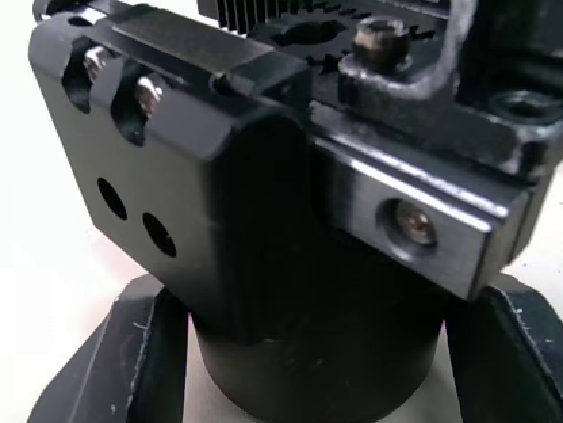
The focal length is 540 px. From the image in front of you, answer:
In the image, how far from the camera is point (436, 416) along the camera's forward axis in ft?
0.30

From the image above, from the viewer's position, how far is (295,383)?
0.08 metres

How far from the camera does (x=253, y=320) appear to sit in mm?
61

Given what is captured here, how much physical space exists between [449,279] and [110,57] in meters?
0.04

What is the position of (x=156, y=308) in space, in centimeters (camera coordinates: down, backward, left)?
(1.3, -7.1, 1.7)

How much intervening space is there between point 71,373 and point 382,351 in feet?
0.14

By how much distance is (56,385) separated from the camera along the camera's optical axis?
0.06 m

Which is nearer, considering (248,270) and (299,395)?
(248,270)

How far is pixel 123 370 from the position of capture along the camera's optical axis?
6.2cm

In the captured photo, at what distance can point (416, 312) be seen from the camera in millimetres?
75

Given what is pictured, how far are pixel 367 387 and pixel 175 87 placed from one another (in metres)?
0.05

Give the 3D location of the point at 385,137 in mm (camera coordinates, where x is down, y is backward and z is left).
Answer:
(-8, -56, -11)

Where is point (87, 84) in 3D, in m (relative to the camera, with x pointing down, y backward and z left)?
(-0.015, -0.065, 0.024)

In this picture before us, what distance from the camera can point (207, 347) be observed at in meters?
0.09

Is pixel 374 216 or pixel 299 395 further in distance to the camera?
pixel 299 395

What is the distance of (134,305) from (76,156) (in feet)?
0.07

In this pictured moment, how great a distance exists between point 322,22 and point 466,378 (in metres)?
0.05

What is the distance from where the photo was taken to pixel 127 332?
2.64 inches

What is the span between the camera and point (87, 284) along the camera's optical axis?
0.11 metres

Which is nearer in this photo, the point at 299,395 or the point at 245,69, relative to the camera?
the point at 245,69
